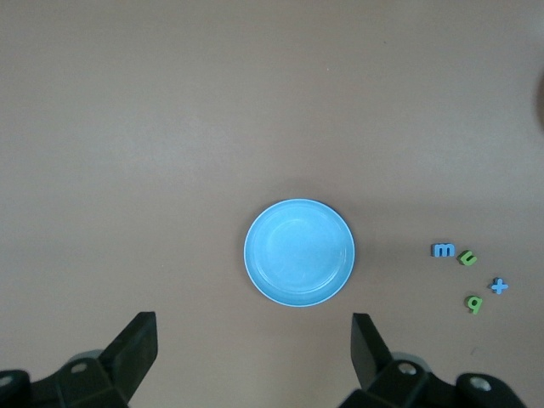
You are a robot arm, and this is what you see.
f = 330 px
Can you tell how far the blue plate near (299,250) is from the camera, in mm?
About 615 mm
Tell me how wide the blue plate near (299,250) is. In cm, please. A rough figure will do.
About 20 cm
